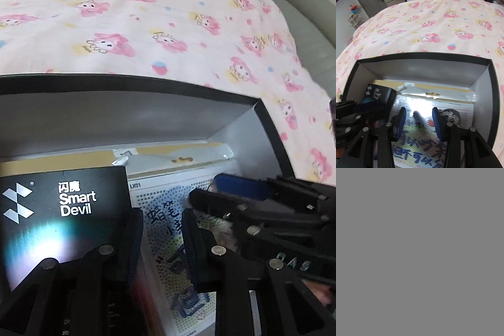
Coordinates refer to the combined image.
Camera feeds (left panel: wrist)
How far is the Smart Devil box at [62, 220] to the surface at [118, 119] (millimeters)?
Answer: 95 millimeters.
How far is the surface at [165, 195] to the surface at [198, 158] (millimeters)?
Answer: 69 millimeters.
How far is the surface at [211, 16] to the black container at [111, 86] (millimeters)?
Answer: 528 millimeters.
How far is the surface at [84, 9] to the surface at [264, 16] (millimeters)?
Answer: 612 millimeters.
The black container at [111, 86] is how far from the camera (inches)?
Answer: 4.6 inches.
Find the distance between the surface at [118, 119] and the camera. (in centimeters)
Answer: 15.8 centimeters.
